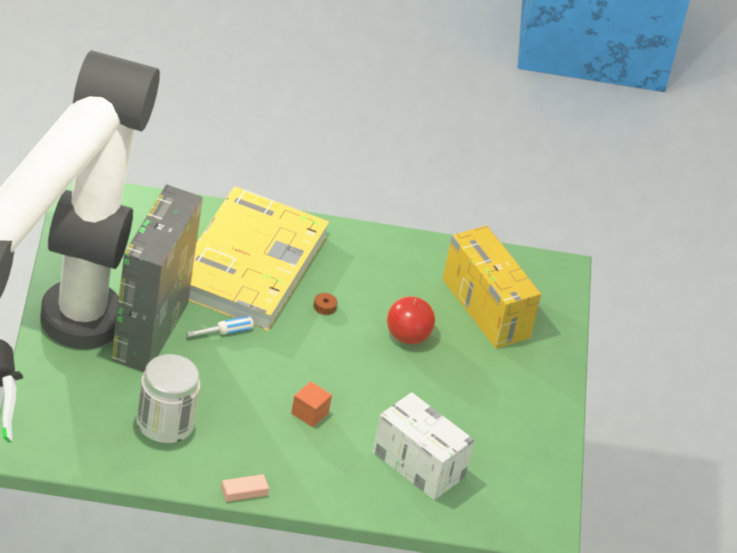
Depth to the block at (245, 487), please.
4.45 m
Can you measure the book at (253, 257) to the screwdriver at (227, 327)?
0.15 m
So how far away from us is the book at (253, 257) in this picture?
4.77 m
The spot at (468, 241) to the gear at (325, 304), how far?
0.24 m
I'd like to know which is nearer the camera: the spot at (514, 239) or the spot at (233, 271).
the spot at (233, 271)
Estimate how far from the lens the screwdriver at (227, 327) is.
4.68 m
